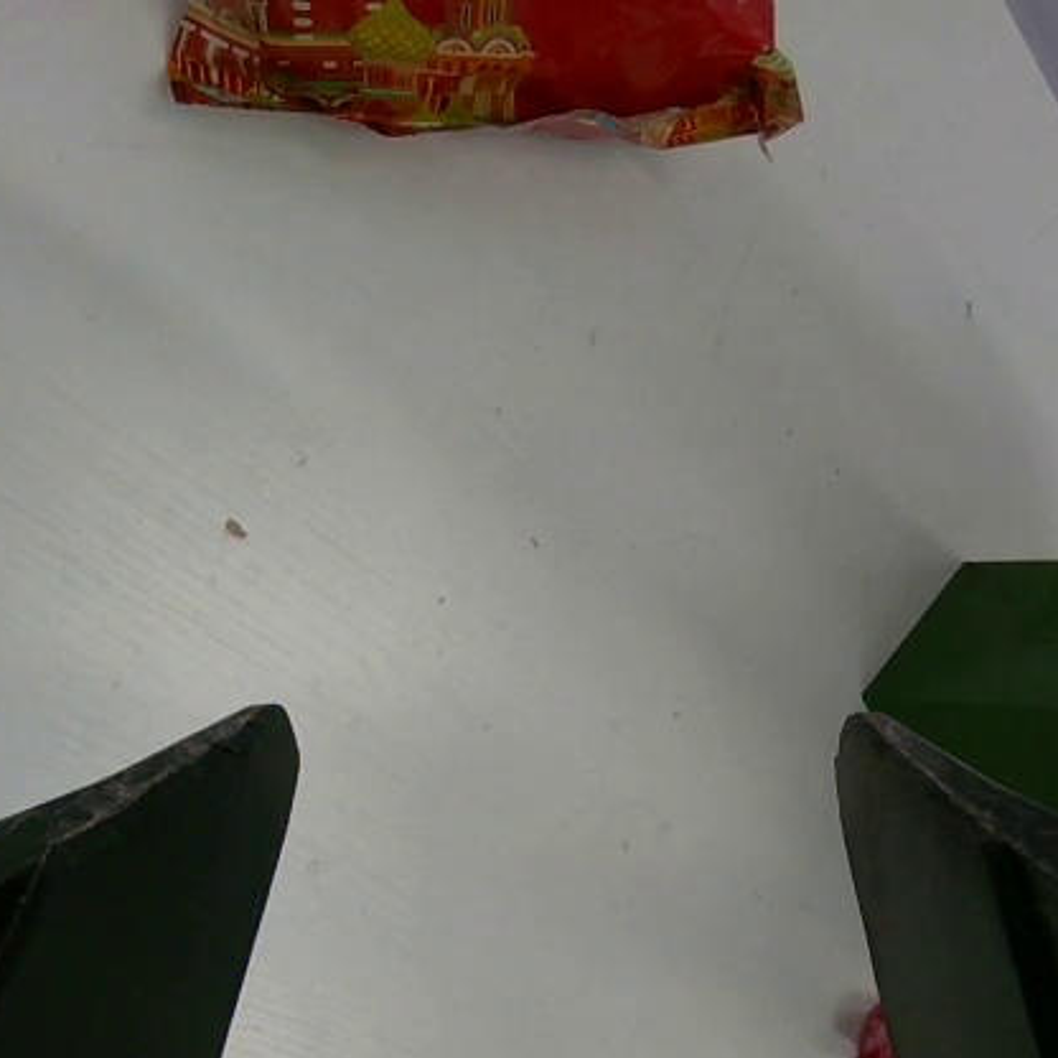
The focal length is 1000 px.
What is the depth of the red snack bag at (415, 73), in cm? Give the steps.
Actual size ≈ 19.4 cm
Endpoints: (169, 73), (792, 73)
Size in pixels = 792 - 169 = 623 px
Depth = focal length × actual size / size in pixels = 1000 × 19.4 / 623 = 31.1 cm
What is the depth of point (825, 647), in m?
0.456
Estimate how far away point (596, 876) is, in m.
0.375
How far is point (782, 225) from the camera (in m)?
0.437
